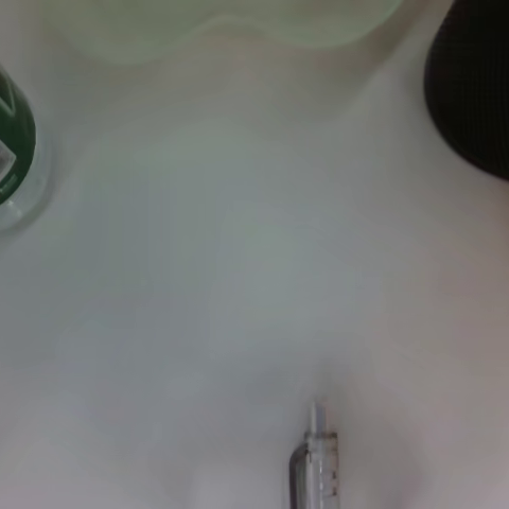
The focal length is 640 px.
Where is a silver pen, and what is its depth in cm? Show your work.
Pixel: (312, 472)
Edge pixels: (290, 456), (338, 455)
Size in the image = sqrt((338 - 290)^2 + (456 - 455)^2) = 48 px
Physical size: about 1.5 cm
Depth = focal length * physical size / size in the image = 640 * 1.5 / 48 = 20.0 cm
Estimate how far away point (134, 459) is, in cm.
21.7
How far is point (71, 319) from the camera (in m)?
0.23
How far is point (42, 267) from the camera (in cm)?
23.5
